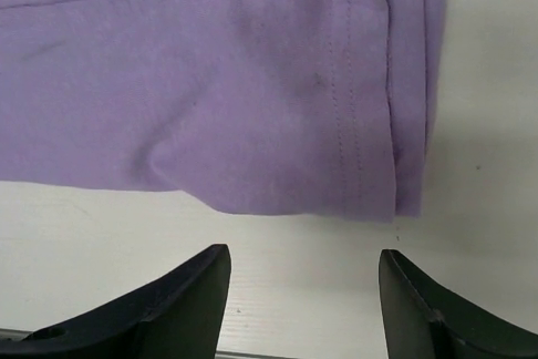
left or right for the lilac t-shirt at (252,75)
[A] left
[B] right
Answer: A
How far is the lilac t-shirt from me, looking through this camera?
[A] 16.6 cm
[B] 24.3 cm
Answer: A
